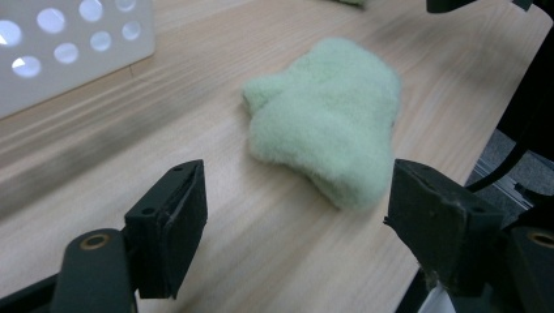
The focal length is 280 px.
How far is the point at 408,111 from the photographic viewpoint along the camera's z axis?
0.187 m

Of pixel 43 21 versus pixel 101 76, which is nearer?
pixel 43 21

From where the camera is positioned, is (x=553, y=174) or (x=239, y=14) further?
(x=553, y=174)

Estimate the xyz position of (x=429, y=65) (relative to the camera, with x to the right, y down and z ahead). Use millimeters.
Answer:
(123, -72, 224)

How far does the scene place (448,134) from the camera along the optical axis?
0.185 metres

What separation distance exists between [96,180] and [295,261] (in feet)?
0.286

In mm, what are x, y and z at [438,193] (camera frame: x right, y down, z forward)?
(43, 10, 74)

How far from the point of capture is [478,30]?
28.0 centimetres

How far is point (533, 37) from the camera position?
303mm

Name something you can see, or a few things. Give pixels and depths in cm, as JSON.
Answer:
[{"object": "mittens", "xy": [329, 116], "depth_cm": 13.1}]

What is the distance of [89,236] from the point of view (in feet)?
0.201

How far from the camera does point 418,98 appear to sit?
197mm

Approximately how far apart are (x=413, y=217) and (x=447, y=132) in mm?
129

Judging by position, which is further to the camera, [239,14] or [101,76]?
[239,14]

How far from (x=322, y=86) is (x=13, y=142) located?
0.447 feet

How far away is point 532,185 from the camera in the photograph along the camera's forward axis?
1088mm

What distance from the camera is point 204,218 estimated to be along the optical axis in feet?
0.347
